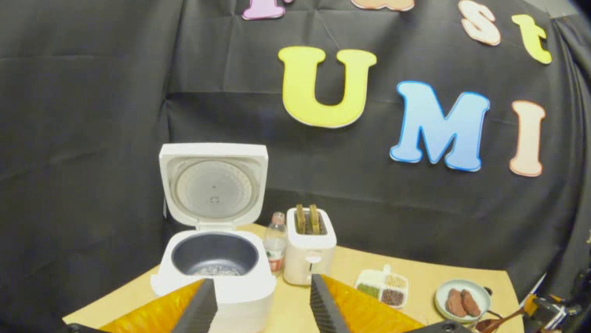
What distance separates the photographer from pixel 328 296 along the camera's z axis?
12.1 centimetres

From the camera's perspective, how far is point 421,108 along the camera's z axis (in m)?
0.761

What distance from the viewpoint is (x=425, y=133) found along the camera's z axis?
2.564ft

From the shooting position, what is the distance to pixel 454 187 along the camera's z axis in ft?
2.581

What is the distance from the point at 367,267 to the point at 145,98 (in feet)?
3.847

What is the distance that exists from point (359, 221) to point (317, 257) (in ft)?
1.174

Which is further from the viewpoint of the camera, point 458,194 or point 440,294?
point 458,194

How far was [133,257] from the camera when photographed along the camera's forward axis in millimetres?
925

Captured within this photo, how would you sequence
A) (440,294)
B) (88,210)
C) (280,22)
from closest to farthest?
(440,294) → (88,210) → (280,22)

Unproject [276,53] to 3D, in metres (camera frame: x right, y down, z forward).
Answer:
(-0.063, -0.498, 0.884)

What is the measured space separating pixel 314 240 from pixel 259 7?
1043 millimetres

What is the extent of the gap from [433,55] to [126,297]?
4.206ft

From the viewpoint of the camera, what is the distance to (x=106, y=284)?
0.761 meters

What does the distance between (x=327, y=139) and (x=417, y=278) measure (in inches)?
25.96

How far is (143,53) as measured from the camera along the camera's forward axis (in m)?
0.834

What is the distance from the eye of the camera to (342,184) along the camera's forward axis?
36.52 inches

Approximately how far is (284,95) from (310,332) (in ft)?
2.858

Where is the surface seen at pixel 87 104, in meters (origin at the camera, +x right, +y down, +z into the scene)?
(-0.744, -0.269, 0.647)

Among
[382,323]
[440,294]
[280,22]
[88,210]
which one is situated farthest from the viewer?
[280,22]

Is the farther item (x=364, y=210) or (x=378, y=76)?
(x=364, y=210)

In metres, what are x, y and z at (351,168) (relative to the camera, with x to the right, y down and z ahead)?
(0.207, 0.008, 0.905)

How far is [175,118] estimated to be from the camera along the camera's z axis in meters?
1.055

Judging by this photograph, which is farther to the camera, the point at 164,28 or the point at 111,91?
the point at 164,28
